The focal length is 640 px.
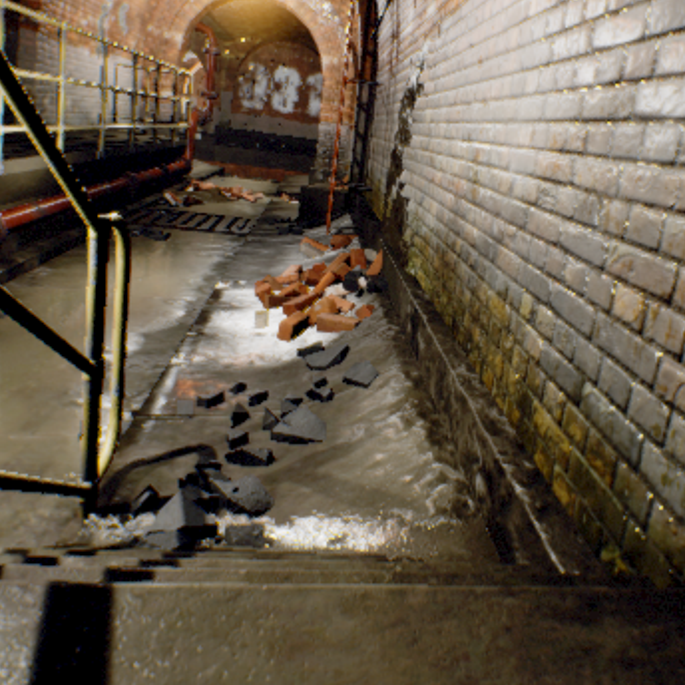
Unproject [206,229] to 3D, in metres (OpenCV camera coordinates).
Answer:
(-1.79, -1.56, 8.71)

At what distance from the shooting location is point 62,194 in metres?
6.97

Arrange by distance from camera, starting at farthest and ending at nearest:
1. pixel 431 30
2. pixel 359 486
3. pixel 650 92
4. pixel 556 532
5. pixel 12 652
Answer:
pixel 431 30 → pixel 359 486 → pixel 556 532 → pixel 650 92 → pixel 12 652

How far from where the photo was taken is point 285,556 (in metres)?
1.82

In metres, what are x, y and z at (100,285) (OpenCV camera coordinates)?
(-0.80, -0.21, 2.26)

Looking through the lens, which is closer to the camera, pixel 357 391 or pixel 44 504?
pixel 44 504

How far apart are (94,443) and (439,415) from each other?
1.32 metres

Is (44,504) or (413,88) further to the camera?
(413,88)

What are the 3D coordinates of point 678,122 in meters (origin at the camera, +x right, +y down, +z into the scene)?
(0.70, -0.45, 1.20)

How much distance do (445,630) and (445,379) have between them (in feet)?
6.07

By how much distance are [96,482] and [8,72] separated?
1.55m

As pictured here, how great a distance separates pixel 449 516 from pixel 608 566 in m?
0.66

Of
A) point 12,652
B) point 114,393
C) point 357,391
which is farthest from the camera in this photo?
point 357,391

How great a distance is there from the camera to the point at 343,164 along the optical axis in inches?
570

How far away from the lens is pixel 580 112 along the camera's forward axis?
1.68 m

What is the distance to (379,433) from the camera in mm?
2758

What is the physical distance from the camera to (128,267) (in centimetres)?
255

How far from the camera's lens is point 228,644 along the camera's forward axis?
0.86m

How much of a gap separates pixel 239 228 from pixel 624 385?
8170 millimetres

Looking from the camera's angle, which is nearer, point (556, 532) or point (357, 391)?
point (556, 532)

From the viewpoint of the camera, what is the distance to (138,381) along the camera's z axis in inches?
158

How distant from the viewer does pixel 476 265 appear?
2699 mm

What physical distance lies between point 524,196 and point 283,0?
1340 centimetres
